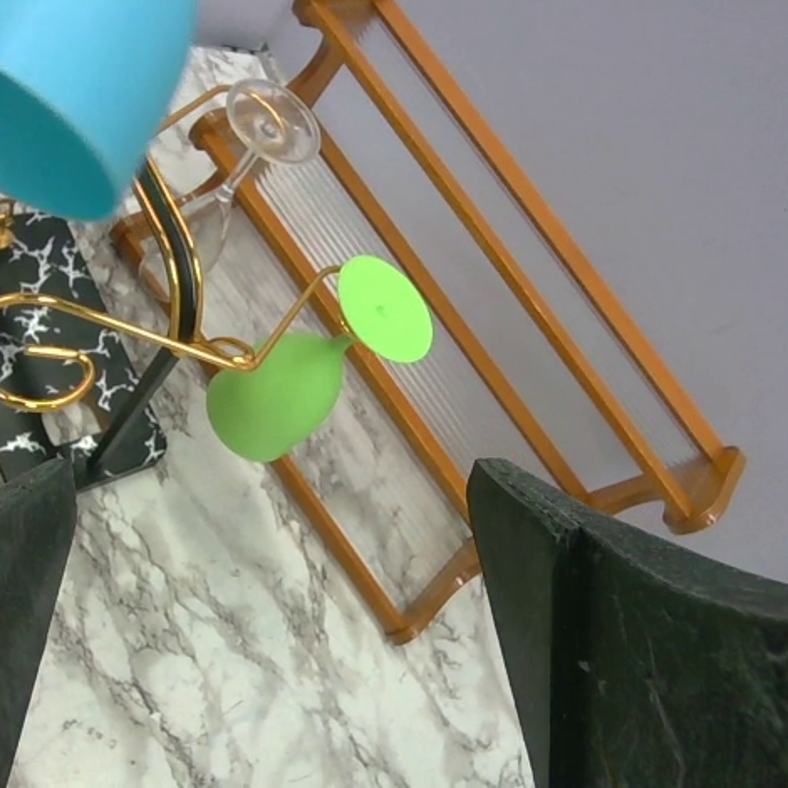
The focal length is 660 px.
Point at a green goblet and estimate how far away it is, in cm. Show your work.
Location: (264, 409)
Edges: (217, 435), (415, 286)
Apparent span = sqrt((415 - 217)^2 + (435 - 286)^2) = 248 px
Actual span: about 18.2 cm
Distance from the camera = focal length * actual span / apparent span = 660 * 18.2 / 248 = 48.4 cm
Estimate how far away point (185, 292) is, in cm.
35.5
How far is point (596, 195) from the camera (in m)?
0.613
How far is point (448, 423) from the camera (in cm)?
70.1
